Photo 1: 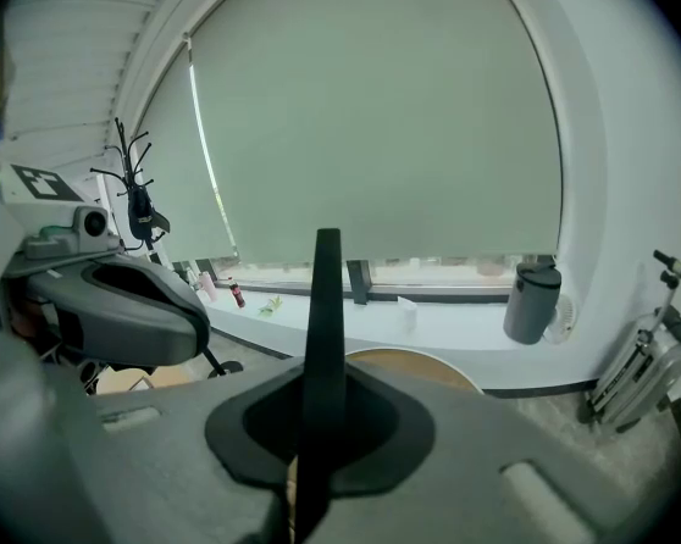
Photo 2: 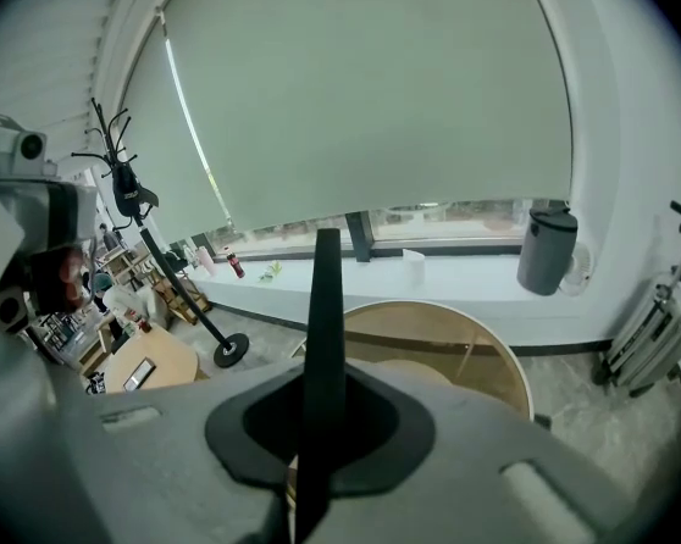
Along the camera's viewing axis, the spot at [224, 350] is 1170 millimeters out.
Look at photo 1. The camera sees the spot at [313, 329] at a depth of 88 millimeters.
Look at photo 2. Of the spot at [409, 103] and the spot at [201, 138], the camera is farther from the spot at [201, 138].
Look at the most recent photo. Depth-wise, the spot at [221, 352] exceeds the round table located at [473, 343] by 672 millimeters.
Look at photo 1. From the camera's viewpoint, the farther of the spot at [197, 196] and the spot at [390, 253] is the spot at [197, 196].
